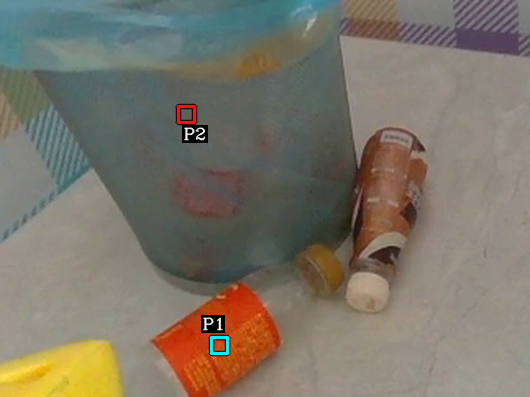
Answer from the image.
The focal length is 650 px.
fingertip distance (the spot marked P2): 34 centimeters
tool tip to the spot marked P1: 37 centimeters
